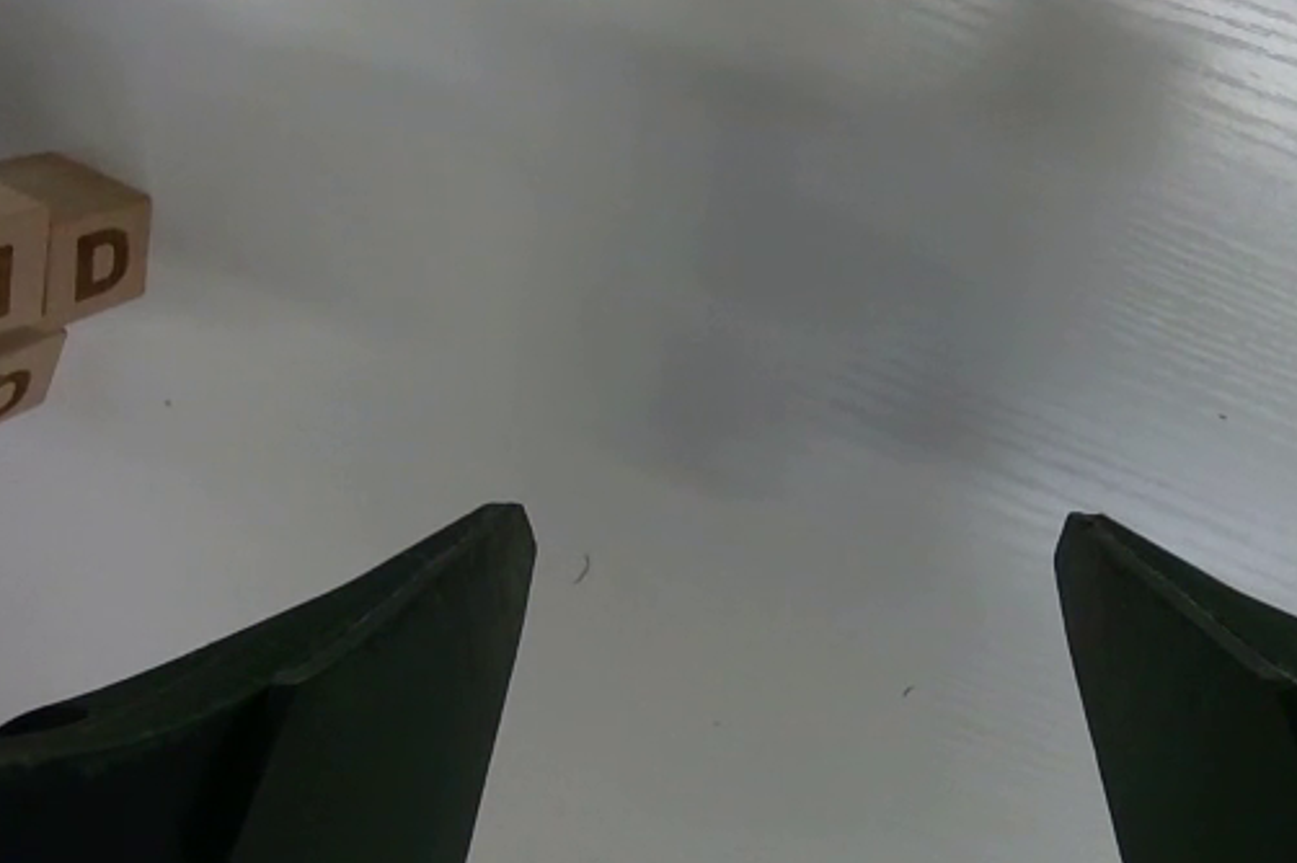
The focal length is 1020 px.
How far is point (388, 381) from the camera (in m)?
0.26
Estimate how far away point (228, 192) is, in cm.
25.0
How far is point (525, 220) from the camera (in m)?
0.23
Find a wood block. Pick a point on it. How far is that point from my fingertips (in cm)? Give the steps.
Where the fingertips would meet: at (785, 540), depth: about 14.9 cm
Wood block: at (99, 218), depth: about 24.3 cm
Ahead = object depth - fingertip depth = 24.3 - 14.9 = 9.4 cm
Right of the fingertips: about -16.8 cm
Down from the fingertips: about -6.4 cm
Distance = sqrt(ahead^2 + right^2 + down^2) = sqrt(9.4^2 + (-16.8)^2 + (-6.4)^2) = 20.3 cm
